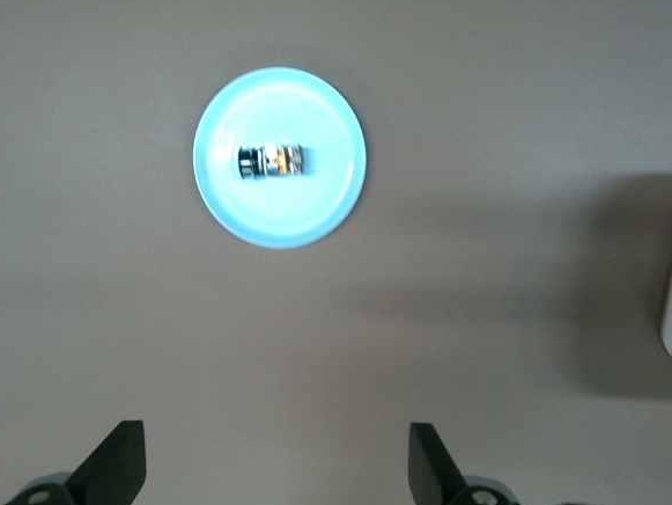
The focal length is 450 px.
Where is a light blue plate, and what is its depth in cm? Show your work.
Location: (272, 104)
Edge pixels: (279, 67), (279, 247)
Apparent size = 247 − 67 = 180 px
Physical size ≈ 18.8 cm
Distance from the camera = focal length × physical size ÷ apparent size = 450 × 18.8 ÷ 180 = 47.0 cm
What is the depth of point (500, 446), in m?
0.55
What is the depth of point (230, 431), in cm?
57.0
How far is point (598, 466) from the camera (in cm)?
54.4
